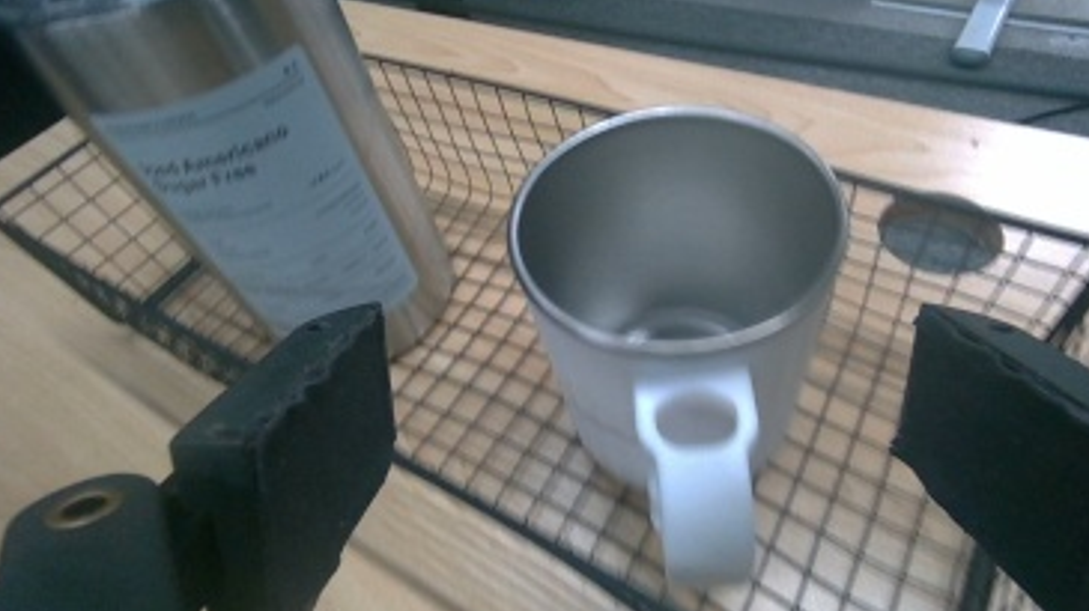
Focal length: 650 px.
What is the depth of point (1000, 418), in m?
0.076
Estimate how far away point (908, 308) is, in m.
0.261
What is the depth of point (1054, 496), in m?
0.069
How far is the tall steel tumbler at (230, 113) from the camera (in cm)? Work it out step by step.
Physical size ≈ 8.3 cm
Edge pixels: (141, 195), (342, 13)
Size in the image = √((342 - 141)² + (195 - 13)²) = 271 px
Depth = focal length · physical size / size in the image = 650 · 8.3 / 271 = 19.9 cm
